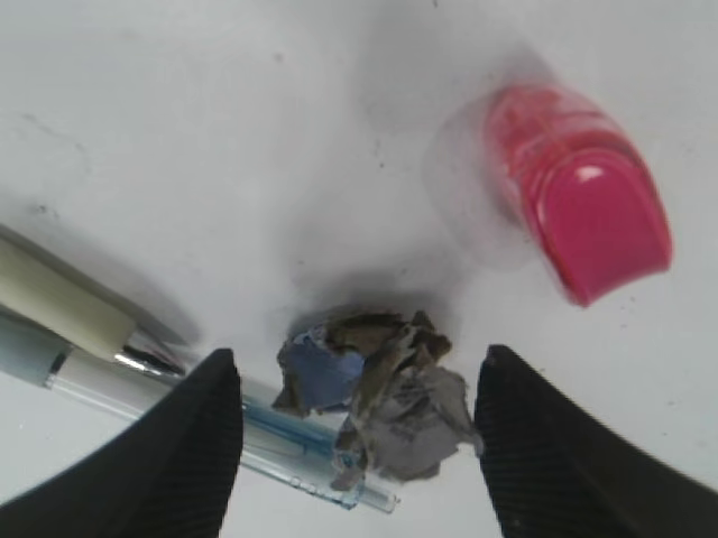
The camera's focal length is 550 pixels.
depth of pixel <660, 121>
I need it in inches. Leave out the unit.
4.4
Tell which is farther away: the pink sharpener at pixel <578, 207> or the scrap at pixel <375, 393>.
scrap
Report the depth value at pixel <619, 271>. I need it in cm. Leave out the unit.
9.2
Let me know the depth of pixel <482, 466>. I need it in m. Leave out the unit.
0.113
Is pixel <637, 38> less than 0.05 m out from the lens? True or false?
False.
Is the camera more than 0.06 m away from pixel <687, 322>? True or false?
True.
